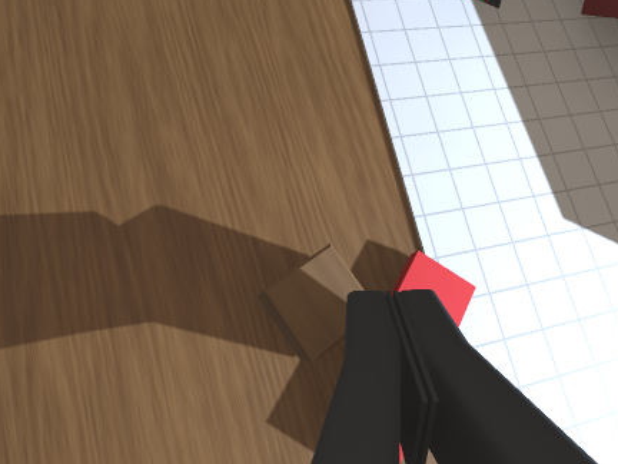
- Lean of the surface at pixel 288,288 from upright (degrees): 89°
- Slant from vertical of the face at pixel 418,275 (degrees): 90°
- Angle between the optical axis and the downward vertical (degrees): 18°
